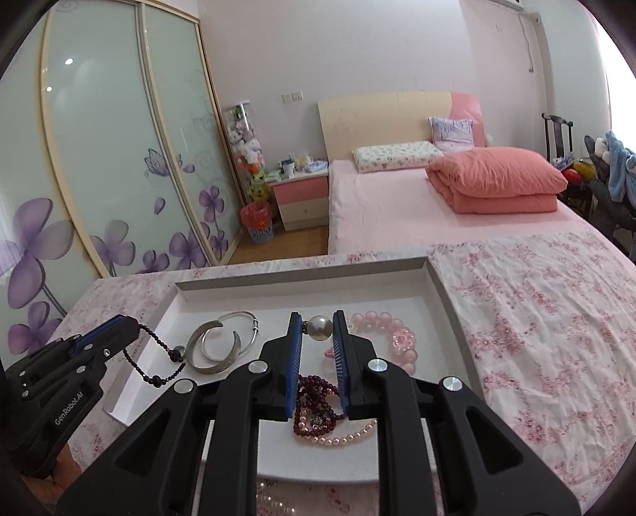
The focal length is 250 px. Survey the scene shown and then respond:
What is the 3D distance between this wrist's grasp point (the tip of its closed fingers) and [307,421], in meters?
0.093

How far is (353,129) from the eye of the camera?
6.057 ft

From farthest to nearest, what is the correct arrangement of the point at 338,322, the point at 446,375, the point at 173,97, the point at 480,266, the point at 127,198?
1. the point at 173,97
2. the point at 127,198
3. the point at 480,266
4. the point at 446,375
5. the point at 338,322

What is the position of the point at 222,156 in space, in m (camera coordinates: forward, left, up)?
(1.951, 0.851, 0.911)

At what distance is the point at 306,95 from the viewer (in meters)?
1.763

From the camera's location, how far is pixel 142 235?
1.050 metres

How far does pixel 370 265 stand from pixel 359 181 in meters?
1.338

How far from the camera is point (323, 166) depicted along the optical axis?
1916 millimetres

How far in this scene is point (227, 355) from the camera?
227 millimetres

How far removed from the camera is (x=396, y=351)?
19.0 centimetres

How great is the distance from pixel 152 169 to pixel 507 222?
186.7 cm

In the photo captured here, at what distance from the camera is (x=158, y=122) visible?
110.4cm

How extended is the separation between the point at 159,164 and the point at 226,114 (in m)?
0.915

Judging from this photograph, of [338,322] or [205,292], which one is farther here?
[205,292]

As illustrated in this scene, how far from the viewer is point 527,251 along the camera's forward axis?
0.847 feet

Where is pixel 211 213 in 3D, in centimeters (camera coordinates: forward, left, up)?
(172.9, 81.2, 33.6)

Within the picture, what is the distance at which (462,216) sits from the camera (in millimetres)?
963

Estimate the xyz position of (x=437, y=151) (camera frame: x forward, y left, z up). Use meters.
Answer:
(1.526, -0.875, 0.777)

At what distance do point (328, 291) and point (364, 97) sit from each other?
6.594 ft

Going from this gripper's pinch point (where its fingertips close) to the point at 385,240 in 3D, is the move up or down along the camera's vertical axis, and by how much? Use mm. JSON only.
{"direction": "up", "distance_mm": 102}

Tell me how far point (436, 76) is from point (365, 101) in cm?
74.4

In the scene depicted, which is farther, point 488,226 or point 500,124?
point 500,124

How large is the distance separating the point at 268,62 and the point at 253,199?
129.4cm

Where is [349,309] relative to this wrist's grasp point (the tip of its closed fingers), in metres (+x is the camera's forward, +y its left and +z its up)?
(0.123, -0.032, -0.018)

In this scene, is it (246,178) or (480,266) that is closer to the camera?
(480,266)

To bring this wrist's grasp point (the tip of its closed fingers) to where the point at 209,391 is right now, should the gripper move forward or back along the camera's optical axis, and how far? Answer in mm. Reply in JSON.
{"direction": "back", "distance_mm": 59}

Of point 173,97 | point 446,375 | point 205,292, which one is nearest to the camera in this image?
point 446,375
